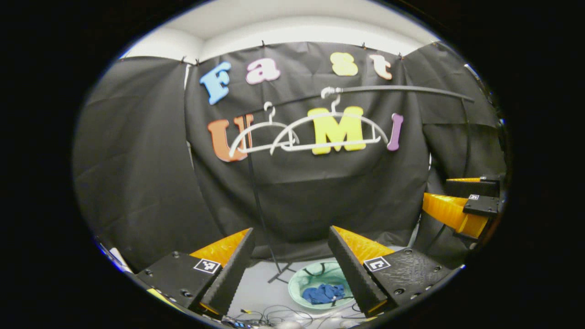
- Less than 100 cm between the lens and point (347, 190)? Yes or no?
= Yes.
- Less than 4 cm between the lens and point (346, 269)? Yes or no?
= No.
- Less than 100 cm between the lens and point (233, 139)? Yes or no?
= Yes.
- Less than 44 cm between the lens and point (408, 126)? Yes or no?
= No.
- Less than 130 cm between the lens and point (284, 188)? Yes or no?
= Yes.
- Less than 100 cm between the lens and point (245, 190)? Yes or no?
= Yes.
